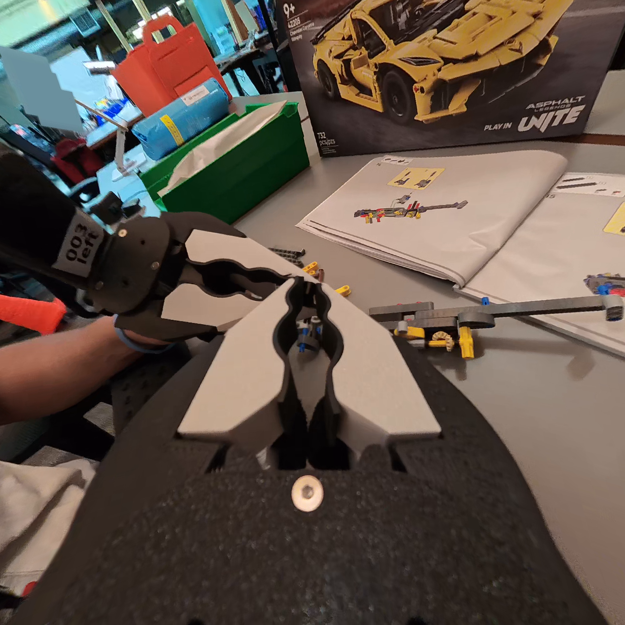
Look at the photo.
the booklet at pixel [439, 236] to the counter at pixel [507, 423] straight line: 0.186 metres
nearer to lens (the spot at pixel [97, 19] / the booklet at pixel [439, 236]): the booklet at pixel [439, 236]
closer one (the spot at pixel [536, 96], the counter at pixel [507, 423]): the counter at pixel [507, 423]
